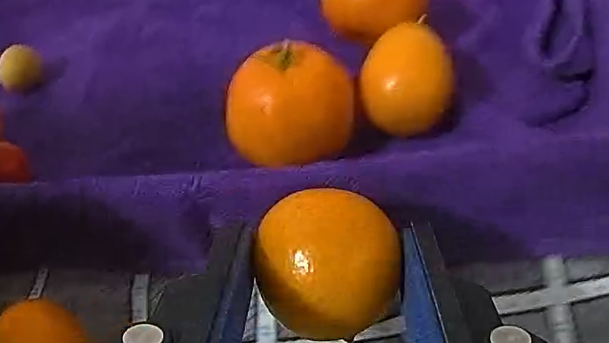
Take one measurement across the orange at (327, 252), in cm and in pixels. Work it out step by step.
Actual span ≈ 3.2 cm
Opposite edges: (327, 188), (327, 339)
Apparent span = 339 - 188 = 151 px
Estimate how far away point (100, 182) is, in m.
0.147
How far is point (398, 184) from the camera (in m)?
0.136
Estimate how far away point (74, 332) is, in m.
0.131
